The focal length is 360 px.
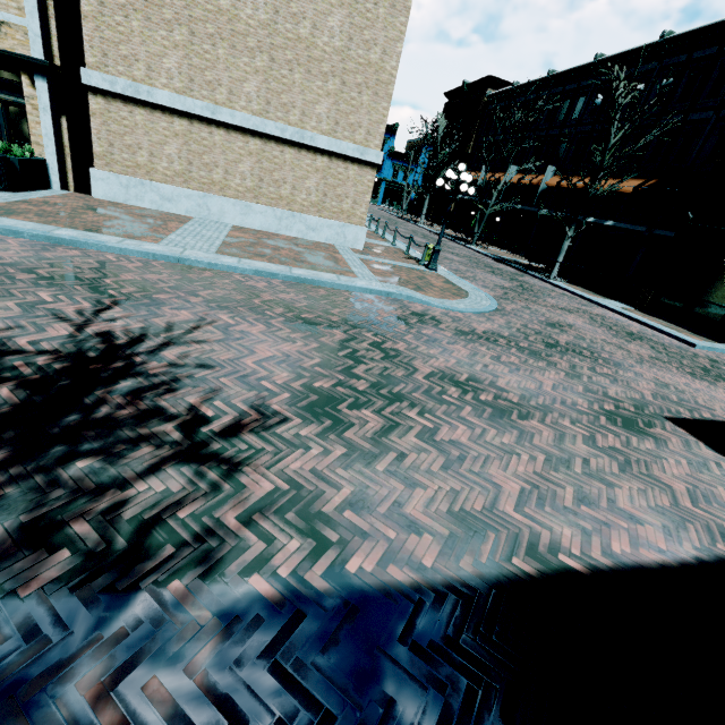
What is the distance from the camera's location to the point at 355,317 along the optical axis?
7480 millimetres

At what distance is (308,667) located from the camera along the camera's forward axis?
6.66ft

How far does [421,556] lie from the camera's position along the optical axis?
2.82 m

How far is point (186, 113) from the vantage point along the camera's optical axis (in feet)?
38.0

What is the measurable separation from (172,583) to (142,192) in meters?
13.7

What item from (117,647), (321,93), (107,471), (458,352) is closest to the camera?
(117,647)

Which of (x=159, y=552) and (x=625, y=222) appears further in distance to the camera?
(x=625, y=222)

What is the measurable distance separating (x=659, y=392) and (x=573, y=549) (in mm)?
6212

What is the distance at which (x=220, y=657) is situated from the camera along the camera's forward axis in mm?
1982

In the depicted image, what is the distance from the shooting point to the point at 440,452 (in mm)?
4055

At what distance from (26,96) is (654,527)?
1734 centimetres

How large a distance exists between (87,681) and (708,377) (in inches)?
511

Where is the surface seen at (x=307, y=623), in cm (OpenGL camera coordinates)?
(-34, -160, -223)

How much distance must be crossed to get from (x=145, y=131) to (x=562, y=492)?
1476 centimetres

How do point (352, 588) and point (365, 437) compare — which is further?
point (365, 437)

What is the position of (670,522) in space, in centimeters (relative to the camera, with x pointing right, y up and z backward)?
(328, -171, -386)

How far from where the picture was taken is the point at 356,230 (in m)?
14.3

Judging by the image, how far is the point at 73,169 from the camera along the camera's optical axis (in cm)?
1191

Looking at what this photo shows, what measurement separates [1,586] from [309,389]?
10.1ft

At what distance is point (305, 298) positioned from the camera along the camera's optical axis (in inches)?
310

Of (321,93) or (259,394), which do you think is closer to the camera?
(259,394)

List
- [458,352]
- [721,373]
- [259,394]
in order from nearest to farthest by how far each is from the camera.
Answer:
[259,394] < [458,352] < [721,373]

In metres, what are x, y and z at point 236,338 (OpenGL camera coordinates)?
(-1.90, 0.37, -5.45)
